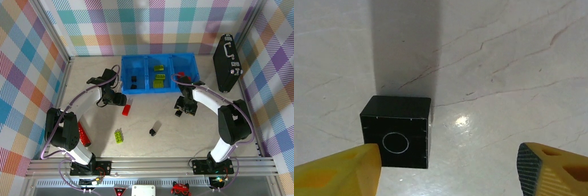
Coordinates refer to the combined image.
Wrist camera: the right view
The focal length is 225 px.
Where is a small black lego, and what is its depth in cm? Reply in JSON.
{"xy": [397, 131], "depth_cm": 10.7}
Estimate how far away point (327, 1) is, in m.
0.107
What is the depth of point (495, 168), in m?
0.144
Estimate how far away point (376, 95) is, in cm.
12.0
